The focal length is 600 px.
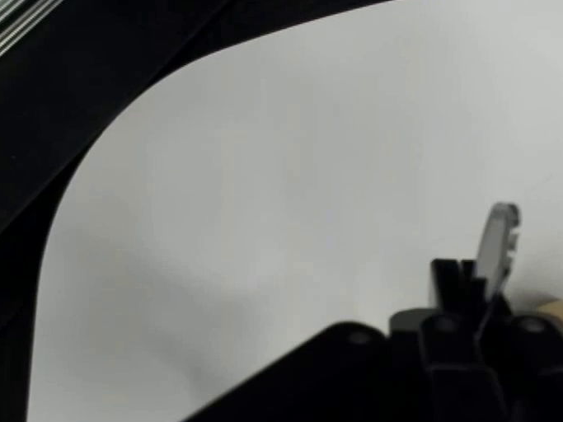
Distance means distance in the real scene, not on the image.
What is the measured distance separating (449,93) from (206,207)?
15.9 centimetres

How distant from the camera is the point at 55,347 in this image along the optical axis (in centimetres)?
28.0

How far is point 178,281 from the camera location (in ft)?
0.972

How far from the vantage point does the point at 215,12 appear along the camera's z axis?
1.095ft

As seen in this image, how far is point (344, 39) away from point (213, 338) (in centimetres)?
18.0

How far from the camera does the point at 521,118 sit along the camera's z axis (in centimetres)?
36.1

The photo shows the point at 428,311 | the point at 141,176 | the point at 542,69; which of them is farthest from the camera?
the point at 542,69

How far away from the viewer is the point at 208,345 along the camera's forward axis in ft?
0.962

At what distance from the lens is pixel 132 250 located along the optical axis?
0.295 meters

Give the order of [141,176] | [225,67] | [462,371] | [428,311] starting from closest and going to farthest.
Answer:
[462,371] → [428,311] → [141,176] → [225,67]

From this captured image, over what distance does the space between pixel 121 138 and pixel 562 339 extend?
23.8cm

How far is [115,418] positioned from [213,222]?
10.0cm

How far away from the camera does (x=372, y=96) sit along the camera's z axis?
34.1 cm

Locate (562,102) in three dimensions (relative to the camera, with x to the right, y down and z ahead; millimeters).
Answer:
(178, -69, 371)

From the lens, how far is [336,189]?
1.064ft

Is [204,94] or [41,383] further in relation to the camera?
[204,94]

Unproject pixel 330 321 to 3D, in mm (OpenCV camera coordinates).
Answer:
(25, 57, 308)

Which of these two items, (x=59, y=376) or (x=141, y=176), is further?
(x=141, y=176)

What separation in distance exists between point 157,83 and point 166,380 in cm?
14.7

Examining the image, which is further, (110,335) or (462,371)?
(110,335)

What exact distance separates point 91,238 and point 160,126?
0.064 meters

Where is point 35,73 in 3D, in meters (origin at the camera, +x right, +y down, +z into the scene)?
(-0.115, -0.065, 0.302)

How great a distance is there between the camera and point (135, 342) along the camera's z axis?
0.941ft
